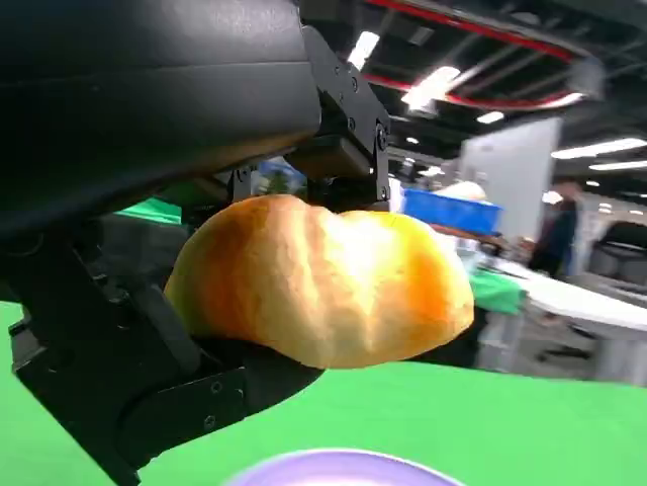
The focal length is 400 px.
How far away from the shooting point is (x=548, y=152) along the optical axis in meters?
1.188

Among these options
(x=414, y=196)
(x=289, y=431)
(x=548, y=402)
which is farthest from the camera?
(x=414, y=196)

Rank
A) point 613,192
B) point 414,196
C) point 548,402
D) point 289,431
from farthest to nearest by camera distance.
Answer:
point 613,192 → point 414,196 → point 548,402 → point 289,431

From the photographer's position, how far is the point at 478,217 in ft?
3.035

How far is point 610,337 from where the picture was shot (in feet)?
3.140

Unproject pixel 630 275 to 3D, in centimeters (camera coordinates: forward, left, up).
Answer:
(269.1, -206.0, -21.5)

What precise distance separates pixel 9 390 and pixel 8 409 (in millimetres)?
30

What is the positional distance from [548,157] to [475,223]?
0.460 metres

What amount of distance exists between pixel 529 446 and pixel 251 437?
0.250 meters

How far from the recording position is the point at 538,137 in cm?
122.9

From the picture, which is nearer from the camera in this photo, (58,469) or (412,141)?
(58,469)

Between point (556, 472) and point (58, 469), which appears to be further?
point (556, 472)

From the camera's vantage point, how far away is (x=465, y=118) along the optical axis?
4827mm

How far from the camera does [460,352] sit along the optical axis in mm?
857

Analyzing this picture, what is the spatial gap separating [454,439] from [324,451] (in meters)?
0.150

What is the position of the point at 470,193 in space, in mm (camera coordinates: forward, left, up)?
(1050, -374, 134)

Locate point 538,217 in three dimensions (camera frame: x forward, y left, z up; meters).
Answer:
(1.217, -0.643, 0.084)

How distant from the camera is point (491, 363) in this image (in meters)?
0.868

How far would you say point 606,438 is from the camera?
39.6 centimetres

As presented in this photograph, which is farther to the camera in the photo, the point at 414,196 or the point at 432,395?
the point at 414,196

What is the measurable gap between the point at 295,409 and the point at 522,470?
0.193 m

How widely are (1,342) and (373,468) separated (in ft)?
1.215

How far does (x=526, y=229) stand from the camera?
1259 mm
